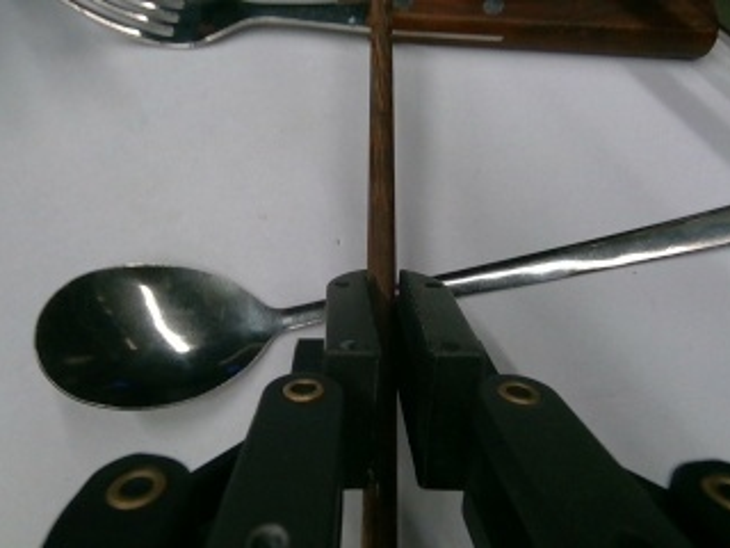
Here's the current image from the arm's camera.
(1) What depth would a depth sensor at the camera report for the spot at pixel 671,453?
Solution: Approx. 11 centimetres
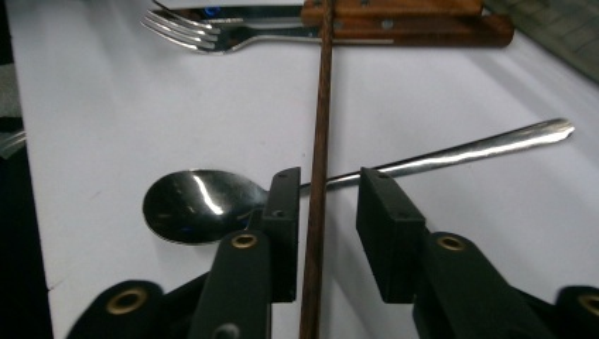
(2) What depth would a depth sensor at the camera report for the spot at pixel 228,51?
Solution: Approx. 18 centimetres
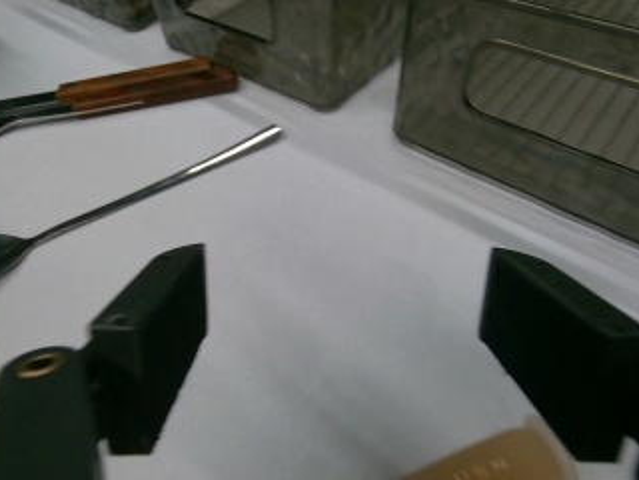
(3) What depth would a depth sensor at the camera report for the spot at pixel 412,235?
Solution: Approx. 19 centimetres
